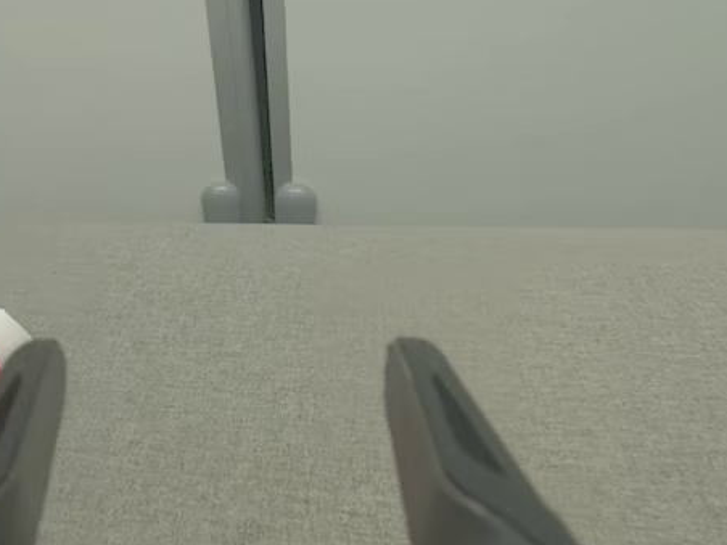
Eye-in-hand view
### How far is the spot at x=568, y=71 from where the picture was taken?
(1) 698 millimetres
(2) 1257 millimetres
(3) 388 millimetres
(1) 698 millimetres

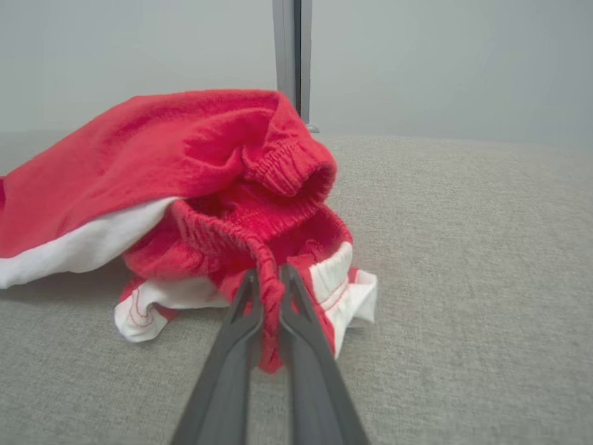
### How far is the spot at x=574, y=45 from where the picture was taken?
(1) 1074 millimetres
(2) 525 millimetres
(3) 256 millimetres
(2) 525 millimetres

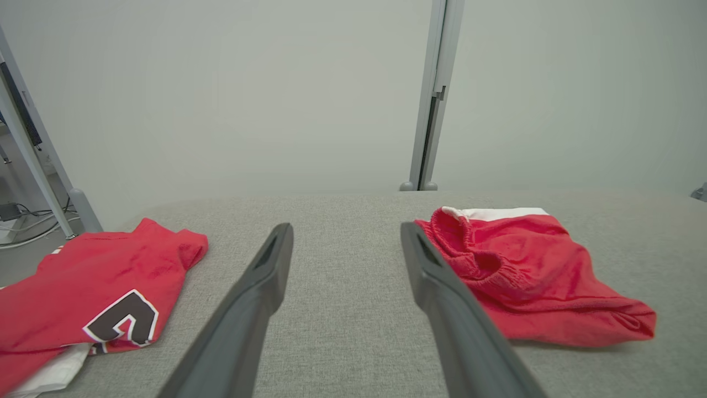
### How far is the spot at x=611, y=195 from where the picture was taken?
(1) 111 millimetres
(2) 234 millimetres
(3) 493 millimetres
(3) 493 millimetres

